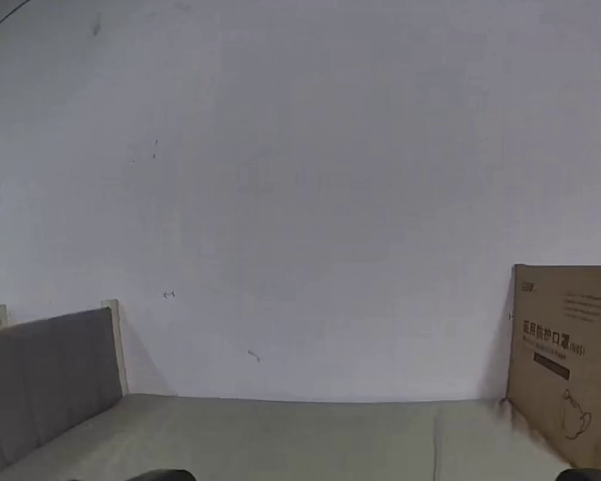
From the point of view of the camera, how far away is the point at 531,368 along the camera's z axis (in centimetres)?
81.1

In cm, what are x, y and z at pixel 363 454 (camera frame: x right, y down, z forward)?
(13.9, 51.6, 69.9)

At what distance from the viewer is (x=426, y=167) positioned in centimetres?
108.6

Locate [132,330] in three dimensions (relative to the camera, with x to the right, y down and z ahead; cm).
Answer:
(-69.2, 32.1, 125.7)

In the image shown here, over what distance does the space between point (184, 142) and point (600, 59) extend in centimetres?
172.0

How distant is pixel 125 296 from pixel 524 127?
5.377ft

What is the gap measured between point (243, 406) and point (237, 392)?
9.6 centimetres

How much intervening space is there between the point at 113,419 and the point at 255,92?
123.9 cm

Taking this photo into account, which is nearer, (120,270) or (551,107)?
(551,107)

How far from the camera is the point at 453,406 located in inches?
37.11

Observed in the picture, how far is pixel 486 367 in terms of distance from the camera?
0.99 m

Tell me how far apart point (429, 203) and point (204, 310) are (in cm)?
86.8

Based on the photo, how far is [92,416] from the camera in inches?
37.71

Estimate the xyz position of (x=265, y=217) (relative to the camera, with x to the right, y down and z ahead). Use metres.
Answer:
(-0.120, -0.081, 1.180)

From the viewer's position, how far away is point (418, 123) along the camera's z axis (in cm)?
110.2

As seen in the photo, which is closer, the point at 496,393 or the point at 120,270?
the point at 496,393

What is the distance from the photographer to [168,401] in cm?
111.9

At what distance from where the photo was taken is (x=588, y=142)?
945 mm

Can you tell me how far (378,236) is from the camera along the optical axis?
1.10 m

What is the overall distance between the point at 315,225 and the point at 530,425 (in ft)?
3.08
